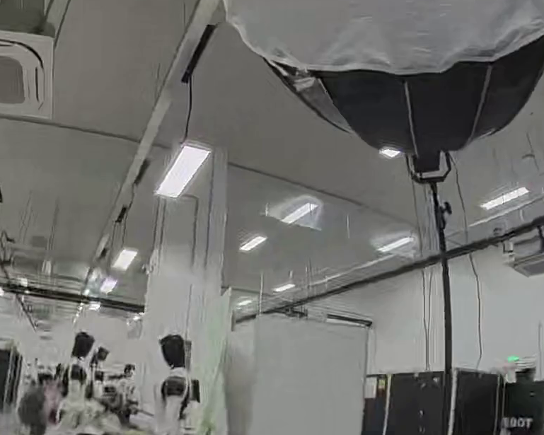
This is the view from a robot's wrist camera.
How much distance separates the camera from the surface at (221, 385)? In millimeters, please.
Depth: 3415 millimeters.

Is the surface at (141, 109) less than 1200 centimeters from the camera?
Yes.

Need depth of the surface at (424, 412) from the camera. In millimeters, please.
Looks like 3649 millimeters.

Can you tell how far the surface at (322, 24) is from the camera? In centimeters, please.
About 76.8 centimeters from the camera.

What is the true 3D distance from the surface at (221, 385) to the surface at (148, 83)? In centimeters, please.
~397.5 centimeters

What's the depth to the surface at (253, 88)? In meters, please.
Estimated at 5.396 meters.

